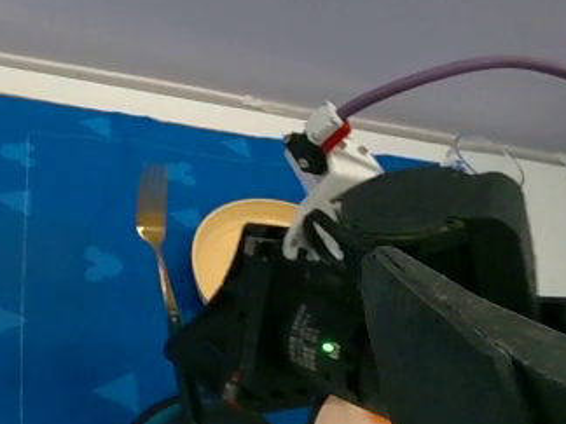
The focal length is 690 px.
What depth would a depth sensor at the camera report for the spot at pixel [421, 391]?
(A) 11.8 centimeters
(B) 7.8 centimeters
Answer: A
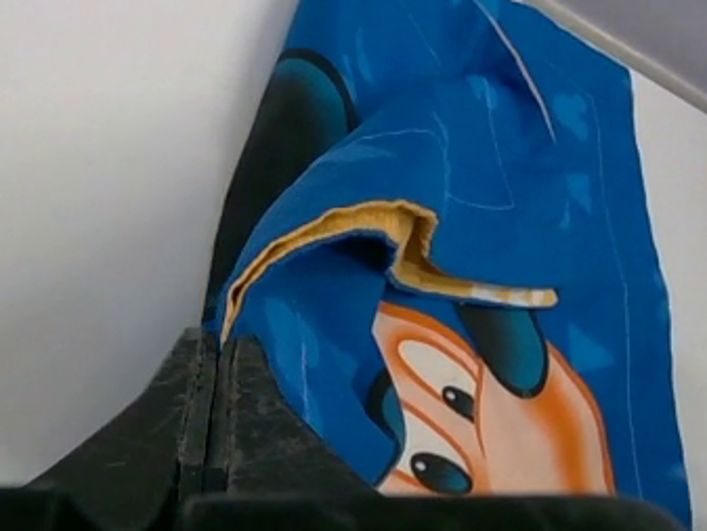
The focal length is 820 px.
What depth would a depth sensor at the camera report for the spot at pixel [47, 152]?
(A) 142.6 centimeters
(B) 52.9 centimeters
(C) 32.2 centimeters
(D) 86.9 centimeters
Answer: C
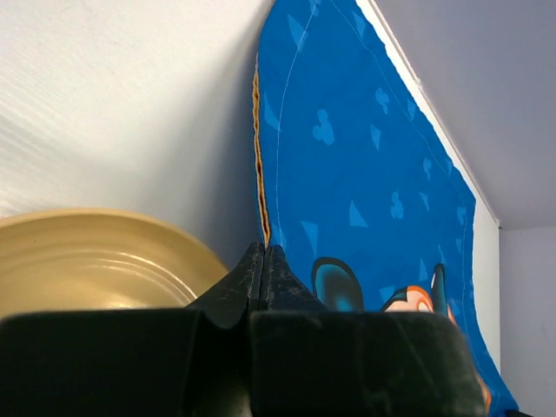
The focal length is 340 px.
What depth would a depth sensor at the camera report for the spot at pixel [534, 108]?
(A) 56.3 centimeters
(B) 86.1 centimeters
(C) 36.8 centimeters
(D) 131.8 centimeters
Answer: A
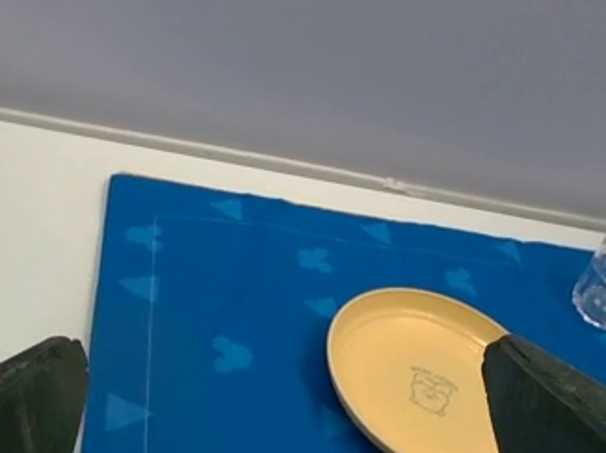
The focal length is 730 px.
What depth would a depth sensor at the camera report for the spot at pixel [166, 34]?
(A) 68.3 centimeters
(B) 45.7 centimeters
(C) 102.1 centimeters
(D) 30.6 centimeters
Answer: A
